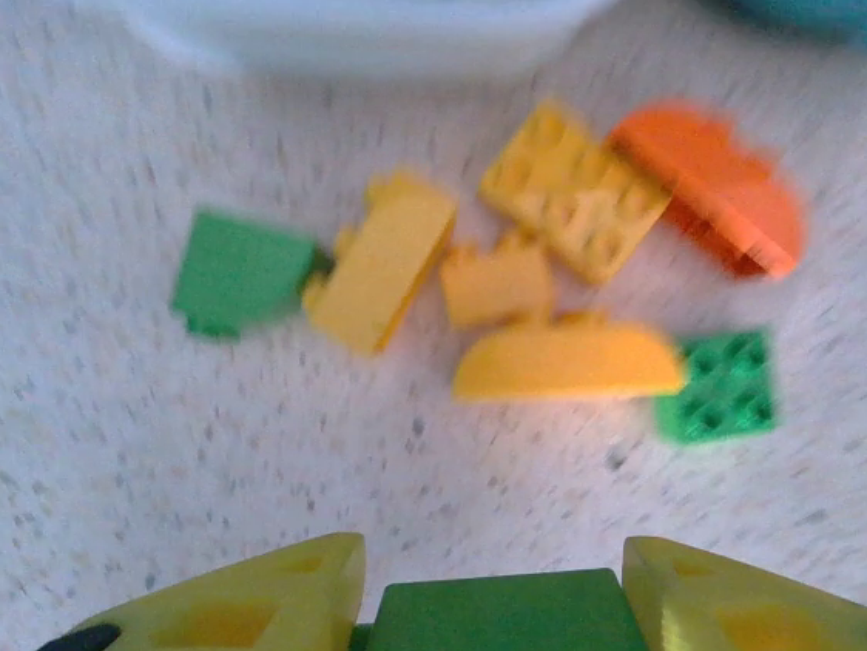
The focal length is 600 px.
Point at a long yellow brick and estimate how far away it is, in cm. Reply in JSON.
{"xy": [383, 261], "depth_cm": 15.6}
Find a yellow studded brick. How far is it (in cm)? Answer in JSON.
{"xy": [573, 188], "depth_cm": 17.2}
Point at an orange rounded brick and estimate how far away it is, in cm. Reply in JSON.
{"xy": [711, 192], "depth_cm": 16.3}
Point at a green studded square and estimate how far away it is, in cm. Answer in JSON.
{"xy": [719, 384], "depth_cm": 17.6}
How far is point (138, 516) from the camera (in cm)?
18.3
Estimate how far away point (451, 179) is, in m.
0.19
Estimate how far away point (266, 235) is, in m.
0.15
